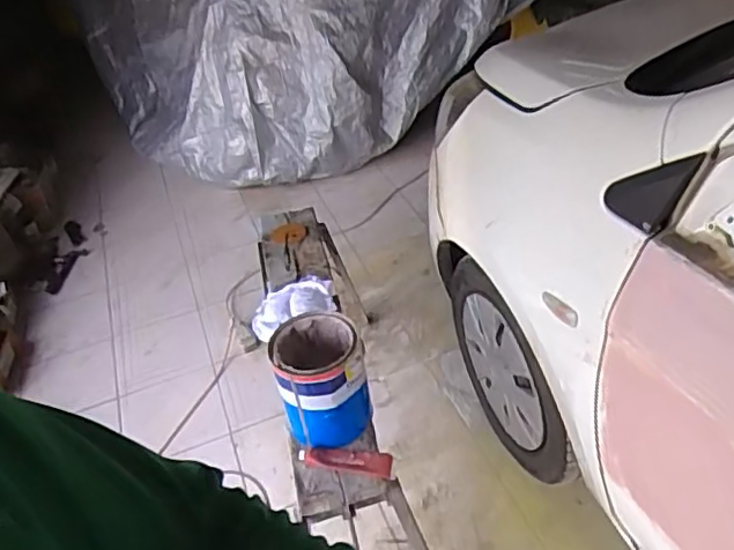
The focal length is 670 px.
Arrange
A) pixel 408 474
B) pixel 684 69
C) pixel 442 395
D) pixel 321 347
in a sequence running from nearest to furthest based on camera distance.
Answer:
pixel 684 69 < pixel 321 347 < pixel 408 474 < pixel 442 395

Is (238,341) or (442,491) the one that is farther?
(238,341)

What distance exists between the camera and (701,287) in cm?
84.2

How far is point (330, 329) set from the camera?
130.4 cm

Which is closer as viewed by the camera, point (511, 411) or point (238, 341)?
point (511, 411)

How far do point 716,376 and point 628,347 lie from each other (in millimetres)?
166

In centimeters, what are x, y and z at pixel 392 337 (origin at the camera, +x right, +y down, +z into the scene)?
(8.8, 21.9, 234.0)

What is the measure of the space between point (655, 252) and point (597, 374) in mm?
272

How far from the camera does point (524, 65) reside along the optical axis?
1449 millimetres

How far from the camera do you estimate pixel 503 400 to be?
1.722m

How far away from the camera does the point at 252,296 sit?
103.19 inches

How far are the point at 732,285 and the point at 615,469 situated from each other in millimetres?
488

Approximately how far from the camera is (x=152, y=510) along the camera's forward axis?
13.11 inches

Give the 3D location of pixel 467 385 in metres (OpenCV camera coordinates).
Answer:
(0.299, 0.328, 2.002)

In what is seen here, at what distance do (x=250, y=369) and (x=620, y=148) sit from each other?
5.385 feet

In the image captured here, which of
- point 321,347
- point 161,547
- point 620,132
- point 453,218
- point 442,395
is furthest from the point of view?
point 442,395

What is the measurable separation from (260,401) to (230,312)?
1.403 feet

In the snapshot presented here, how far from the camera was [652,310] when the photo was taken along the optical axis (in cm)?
94.2

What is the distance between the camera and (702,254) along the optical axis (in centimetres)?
88.2

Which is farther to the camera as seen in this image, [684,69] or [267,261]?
[267,261]

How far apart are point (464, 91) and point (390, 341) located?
3.276 feet

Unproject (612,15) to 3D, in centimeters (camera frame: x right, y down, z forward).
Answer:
(59.6, -63.1, 163.9)

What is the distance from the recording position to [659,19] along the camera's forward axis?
1.559 metres
